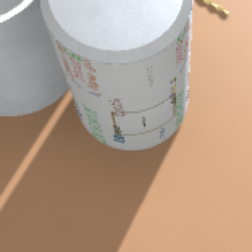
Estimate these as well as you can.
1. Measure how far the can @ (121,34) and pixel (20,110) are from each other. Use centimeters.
Looks like 13.4 cm.
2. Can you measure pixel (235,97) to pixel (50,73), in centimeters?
Close to 11.0 cm.
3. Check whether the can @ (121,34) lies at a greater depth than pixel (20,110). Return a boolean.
False
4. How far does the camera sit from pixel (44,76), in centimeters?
The depth is 38.1 cm.
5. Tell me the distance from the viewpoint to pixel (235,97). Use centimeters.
It's about 40.7 cm away.
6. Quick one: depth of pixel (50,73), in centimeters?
38.3 cm or so.
